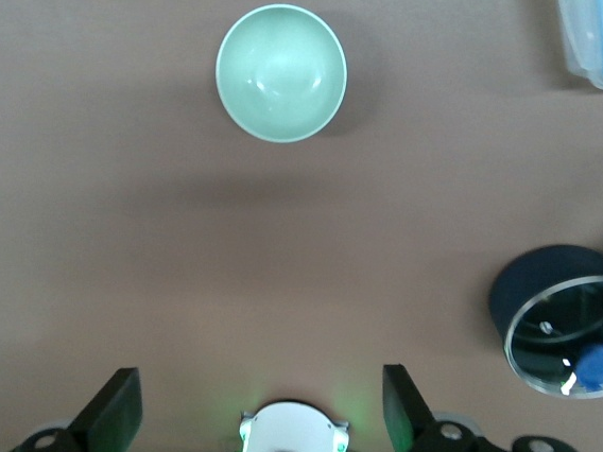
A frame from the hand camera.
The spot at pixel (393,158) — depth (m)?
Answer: About 0.495 meters
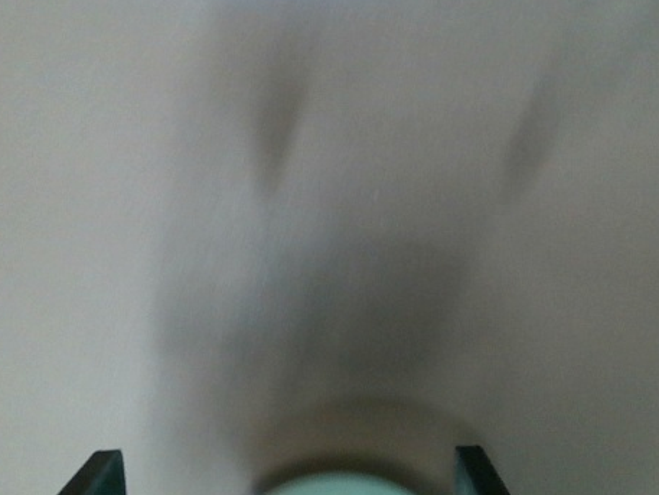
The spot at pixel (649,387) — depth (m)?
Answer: About 0.251 meters
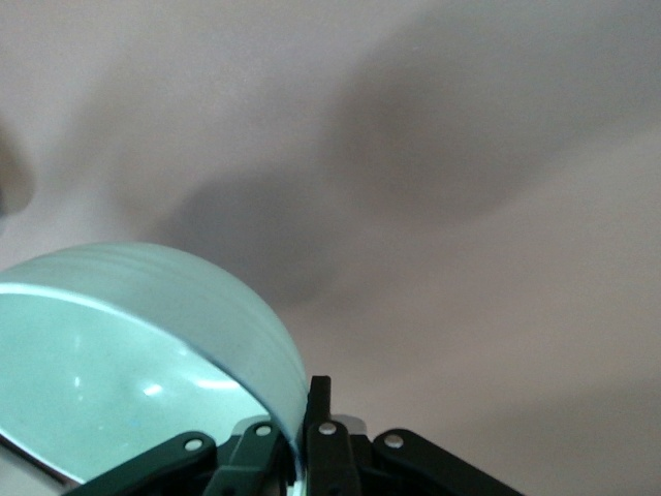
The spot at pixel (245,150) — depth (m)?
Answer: About 0.315 meters
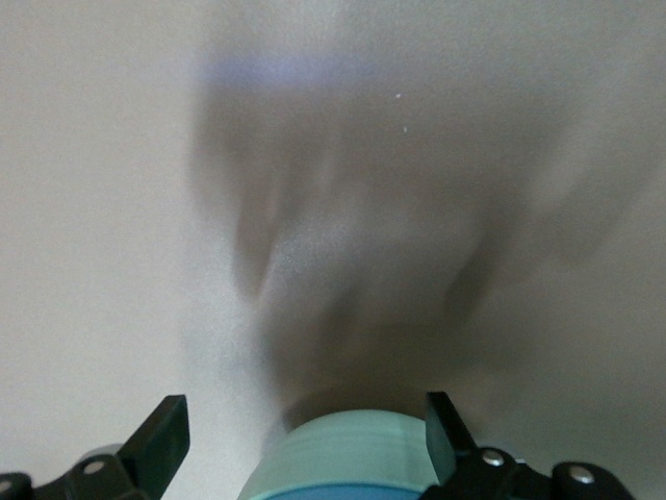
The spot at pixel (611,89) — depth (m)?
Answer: About 0.125 meters
